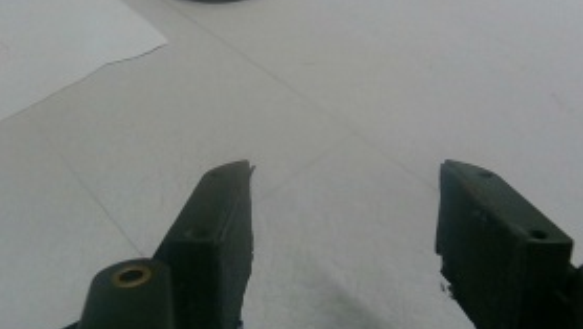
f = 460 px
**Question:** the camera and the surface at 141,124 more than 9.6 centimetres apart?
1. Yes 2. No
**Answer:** 1. Yes

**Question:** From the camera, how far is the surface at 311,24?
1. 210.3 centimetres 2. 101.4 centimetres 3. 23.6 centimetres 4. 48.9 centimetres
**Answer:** 3. 23.6 centimetres

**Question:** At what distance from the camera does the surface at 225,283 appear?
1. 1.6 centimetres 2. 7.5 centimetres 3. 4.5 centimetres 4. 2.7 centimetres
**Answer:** 2. 7.5 centimetres

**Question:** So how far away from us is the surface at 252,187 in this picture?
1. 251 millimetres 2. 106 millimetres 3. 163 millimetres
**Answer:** 3. 163 millimetres

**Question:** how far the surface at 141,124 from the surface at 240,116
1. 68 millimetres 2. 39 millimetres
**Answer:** 2. 39 millimetres

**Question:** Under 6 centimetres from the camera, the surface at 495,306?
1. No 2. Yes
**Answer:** 1. No

